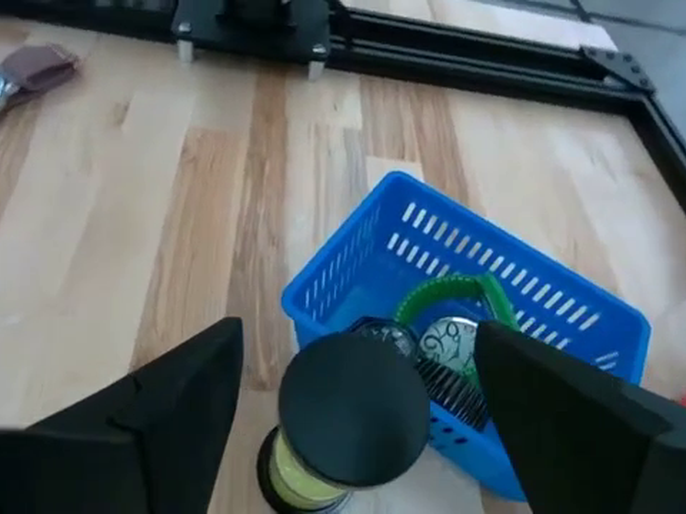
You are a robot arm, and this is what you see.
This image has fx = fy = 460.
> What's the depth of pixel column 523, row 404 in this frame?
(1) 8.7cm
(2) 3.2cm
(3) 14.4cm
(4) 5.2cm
1
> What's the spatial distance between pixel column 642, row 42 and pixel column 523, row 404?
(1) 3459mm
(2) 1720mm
1
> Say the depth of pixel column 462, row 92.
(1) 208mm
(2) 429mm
2
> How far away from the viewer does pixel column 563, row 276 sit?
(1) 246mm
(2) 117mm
1
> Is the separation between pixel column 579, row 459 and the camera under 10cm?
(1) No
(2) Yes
2
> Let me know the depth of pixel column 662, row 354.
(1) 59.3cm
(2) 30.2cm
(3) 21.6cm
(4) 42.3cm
2
